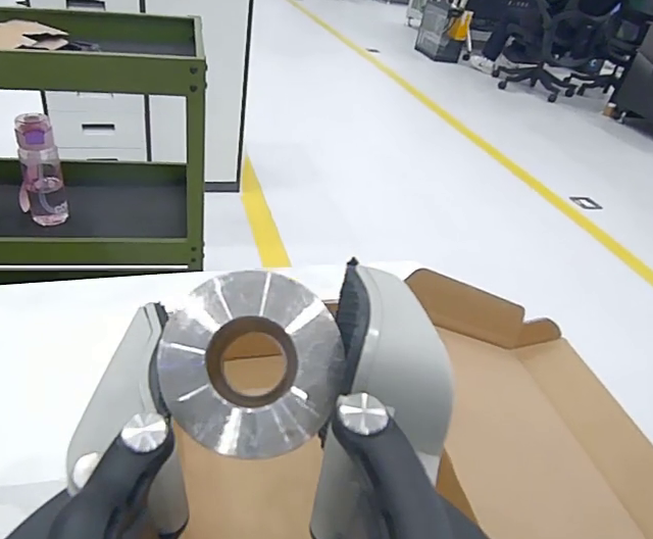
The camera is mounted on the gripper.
Query: If you measured straight from the surface at column 456, row 69 to the surface at column 469, row 25 with a ruler, what would you get?
A. 24 centimeters B. 34 centimeters C. 49 centimeters
Result: B
Query: Give me the difference in range between the surface at column 166, row 222 and the surface at column 465, row 418, the first being farther.
A. 13 centimeters B. 28 centimeters C. 61 centimeters D. 132 centimeters
Result: C
Query: Given 200 centimeters, is the surface at column 469, row 25 nearer the camera than that?
A. No B. Yes
Result: A
Query: The surface at column 456, row 69 is further than the surface at column 551, row 123 by how much?
A. 81 centimeters B. 127 centimeters
Result: A
